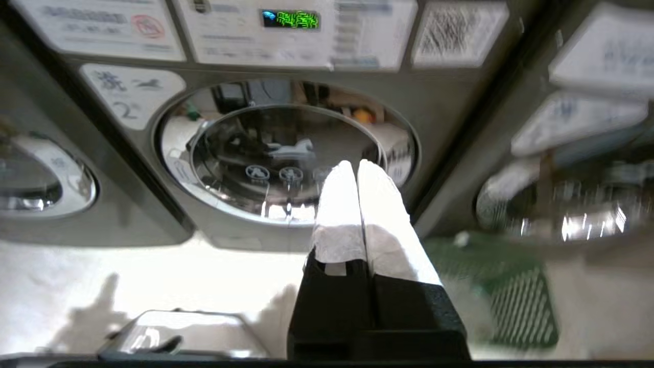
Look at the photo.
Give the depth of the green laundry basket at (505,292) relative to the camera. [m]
1.103
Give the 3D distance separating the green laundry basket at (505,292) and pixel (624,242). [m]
0.464
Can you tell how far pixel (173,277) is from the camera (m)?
1.184
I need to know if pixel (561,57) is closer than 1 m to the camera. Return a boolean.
true
